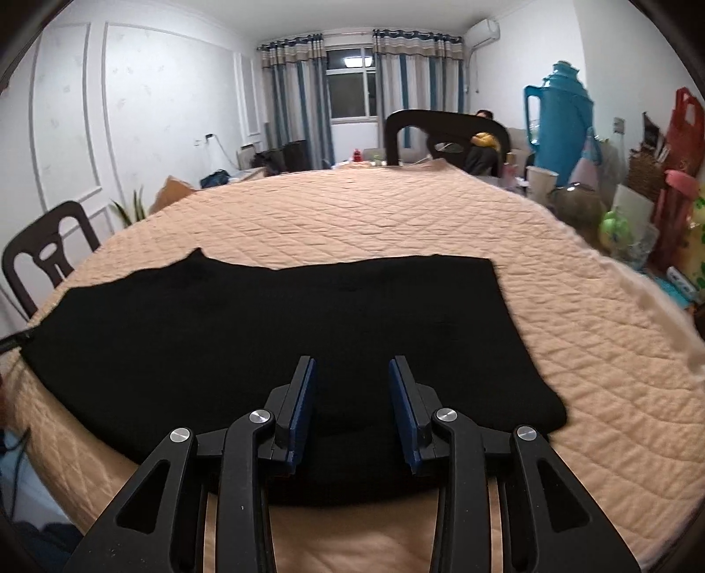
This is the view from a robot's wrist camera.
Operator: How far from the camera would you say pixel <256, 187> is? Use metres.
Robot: 0.614 metres
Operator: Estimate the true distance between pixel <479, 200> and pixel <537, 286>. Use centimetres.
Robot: 25.7 centimetres
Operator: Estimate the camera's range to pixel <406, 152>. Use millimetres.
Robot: 3415 millimetres
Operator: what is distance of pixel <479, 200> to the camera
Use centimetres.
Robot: 41.7 centimetres
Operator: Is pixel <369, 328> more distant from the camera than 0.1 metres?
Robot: yep
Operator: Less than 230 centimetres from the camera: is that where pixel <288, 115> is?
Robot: nope
